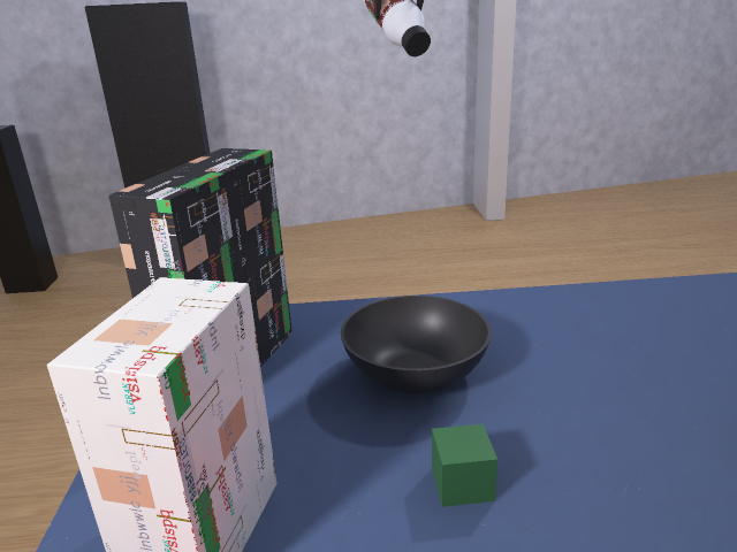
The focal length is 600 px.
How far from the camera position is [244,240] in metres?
0.533

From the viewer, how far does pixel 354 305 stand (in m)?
0.699

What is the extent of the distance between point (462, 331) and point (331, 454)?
7.37 inches

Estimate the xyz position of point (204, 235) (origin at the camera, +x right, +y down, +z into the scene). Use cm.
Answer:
(-13.0, -3.2, 47.4)

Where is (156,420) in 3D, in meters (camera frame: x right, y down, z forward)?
(-0.105, 0.071, 0.294)

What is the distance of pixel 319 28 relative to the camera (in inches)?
104.10

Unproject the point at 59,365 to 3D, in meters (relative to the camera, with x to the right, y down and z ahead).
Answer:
(-0.153, 0.044, 0.295)

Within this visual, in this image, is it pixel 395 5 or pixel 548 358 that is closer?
pixel 548 358

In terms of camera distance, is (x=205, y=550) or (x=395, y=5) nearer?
(x=205, y=550)

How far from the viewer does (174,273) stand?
45.6cm

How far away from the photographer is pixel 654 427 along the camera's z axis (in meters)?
0.481

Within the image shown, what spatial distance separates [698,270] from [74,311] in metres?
2.373

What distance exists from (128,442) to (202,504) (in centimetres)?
5.8

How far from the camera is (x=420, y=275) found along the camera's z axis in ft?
7.784

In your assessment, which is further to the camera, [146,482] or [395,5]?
[395,5]

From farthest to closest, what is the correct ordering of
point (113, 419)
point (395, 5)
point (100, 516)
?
point (395, 5) → point (100, 516) → point (113, 419)

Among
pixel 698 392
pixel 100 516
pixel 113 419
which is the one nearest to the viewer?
pixel 113 419

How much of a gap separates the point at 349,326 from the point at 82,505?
26.1 cm

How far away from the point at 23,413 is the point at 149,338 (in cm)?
162.2

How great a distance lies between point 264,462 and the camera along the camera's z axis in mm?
415

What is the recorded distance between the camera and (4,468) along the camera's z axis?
4.775ft

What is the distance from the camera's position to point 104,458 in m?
0.315

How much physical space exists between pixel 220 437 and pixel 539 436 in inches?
10.23
